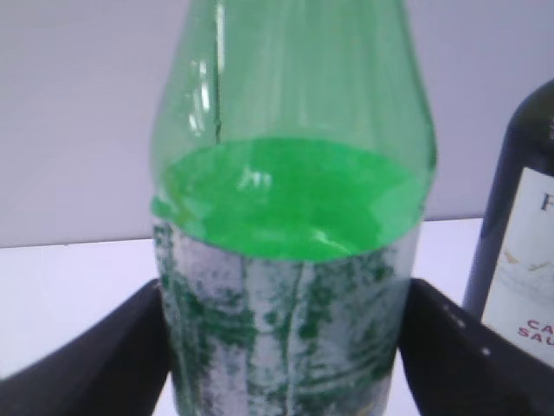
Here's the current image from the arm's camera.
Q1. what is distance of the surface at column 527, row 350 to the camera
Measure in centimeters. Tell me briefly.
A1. Maybe 18.5 centimetres.

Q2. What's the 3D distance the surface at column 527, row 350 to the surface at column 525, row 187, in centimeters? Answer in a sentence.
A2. That's roughly 7.3 centimetres.

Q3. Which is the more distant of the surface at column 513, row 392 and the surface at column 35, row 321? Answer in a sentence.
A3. My answer is the surface at column 35, row 321.

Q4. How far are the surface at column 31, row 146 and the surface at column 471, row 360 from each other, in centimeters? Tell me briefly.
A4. Roughly 34.0 centimetres in a straight line.

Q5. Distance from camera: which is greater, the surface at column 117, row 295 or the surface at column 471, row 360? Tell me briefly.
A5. the surface at column 117, row 295

